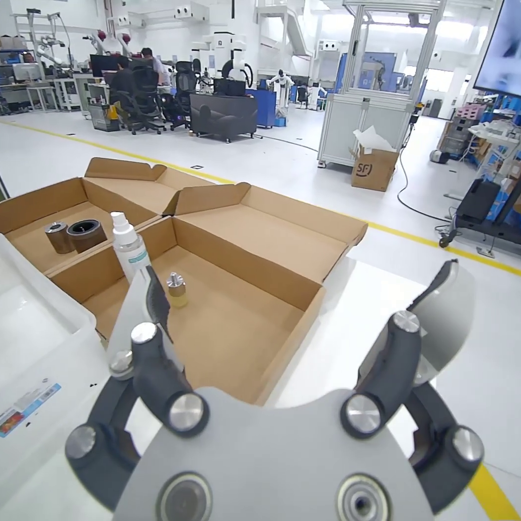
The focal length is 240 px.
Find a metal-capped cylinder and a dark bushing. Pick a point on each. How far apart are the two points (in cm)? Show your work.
Metal-capped cylinder: pixel (58, 239), depth ≈ 42.0 cm
Dark bushing: pixel (87, 237), depth ≈ 38.6 cm
Difference in the image plane ≈ 8.8 cm
Depth difference = 42.0 - 38.6 = 3.4 cm
Total distance = √(difference in the image plane² + depth difference²) = √(8.8² + 3.4²) = 9.4 cm
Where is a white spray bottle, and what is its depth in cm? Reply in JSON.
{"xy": [128, 247], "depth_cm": 33.0}
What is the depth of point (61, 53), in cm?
430.1
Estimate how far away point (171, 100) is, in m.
3.856
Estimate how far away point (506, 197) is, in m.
1.690
